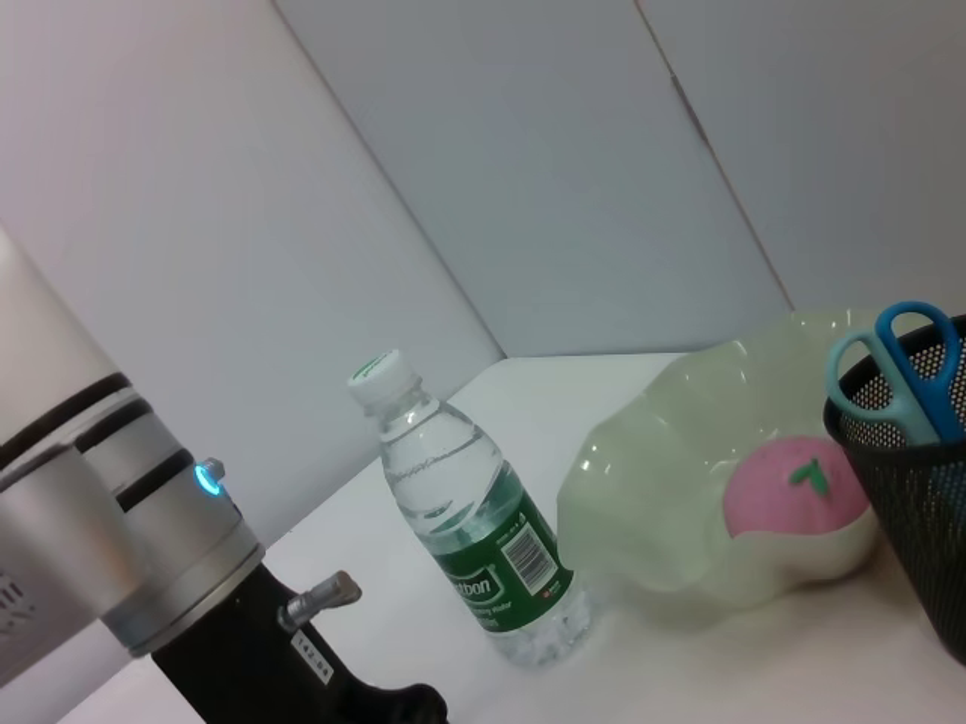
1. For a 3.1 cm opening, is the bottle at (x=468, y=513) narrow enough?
No.
